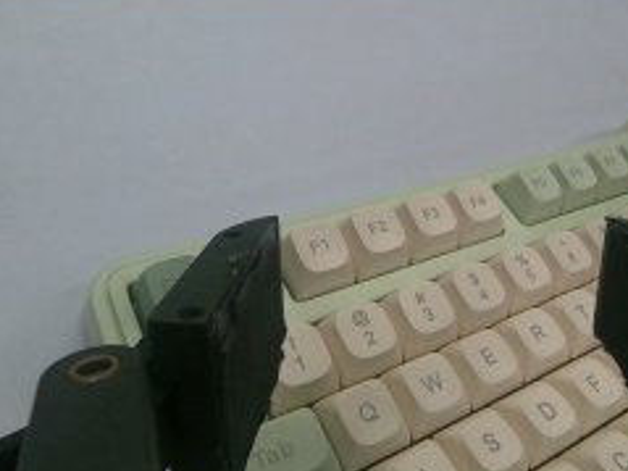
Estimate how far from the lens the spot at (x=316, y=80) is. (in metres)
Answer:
That's 0.284 m.
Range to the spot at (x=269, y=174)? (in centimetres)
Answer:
Looks like 23.1 cm.
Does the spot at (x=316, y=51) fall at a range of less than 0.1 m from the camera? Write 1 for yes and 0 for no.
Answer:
0
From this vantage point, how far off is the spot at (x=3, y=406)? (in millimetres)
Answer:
Roughly 155 mm.
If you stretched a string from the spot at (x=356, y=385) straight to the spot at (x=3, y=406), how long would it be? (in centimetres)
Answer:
9.2 cm or so.
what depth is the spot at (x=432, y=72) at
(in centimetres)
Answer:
30.6 cm.
